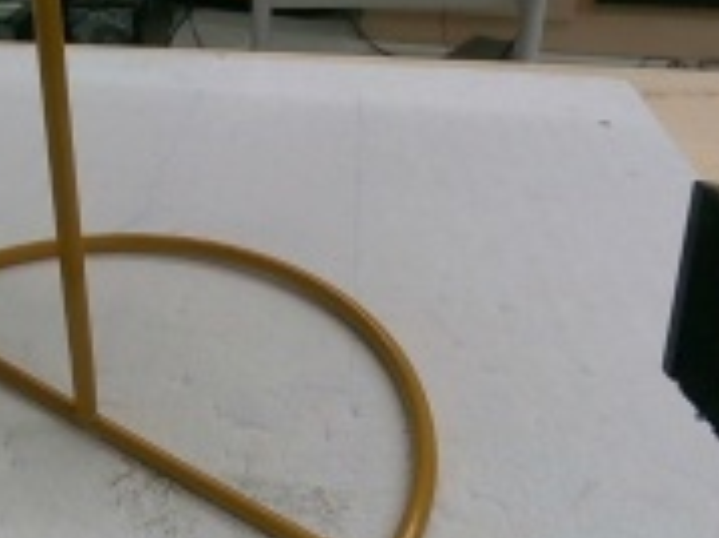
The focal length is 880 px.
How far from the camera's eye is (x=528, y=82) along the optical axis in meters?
0.421

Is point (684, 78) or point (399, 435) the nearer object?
point (399, 435)

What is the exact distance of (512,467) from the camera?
0.653 feet

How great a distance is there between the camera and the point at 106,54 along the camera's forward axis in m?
0.434

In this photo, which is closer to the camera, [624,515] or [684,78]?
[624,515]

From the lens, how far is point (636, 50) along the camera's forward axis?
8.792 feet

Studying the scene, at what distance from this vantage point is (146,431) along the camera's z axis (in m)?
0.199

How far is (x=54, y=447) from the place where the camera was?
19.1cm

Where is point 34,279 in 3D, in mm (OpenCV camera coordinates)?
(-96, 3, 249)

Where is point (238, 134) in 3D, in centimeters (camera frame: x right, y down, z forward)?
(-4.9, -5.4, 34.8)

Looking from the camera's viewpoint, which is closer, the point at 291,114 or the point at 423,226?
the point at 423,226

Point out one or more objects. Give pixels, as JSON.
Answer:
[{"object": "yellow wire hat stand", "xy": [214, 387]}]

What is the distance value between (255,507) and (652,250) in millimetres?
163

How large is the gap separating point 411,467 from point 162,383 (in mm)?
63

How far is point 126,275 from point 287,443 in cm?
8.4

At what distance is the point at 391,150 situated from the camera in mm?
342

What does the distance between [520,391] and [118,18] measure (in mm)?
1659

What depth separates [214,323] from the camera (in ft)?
0.778
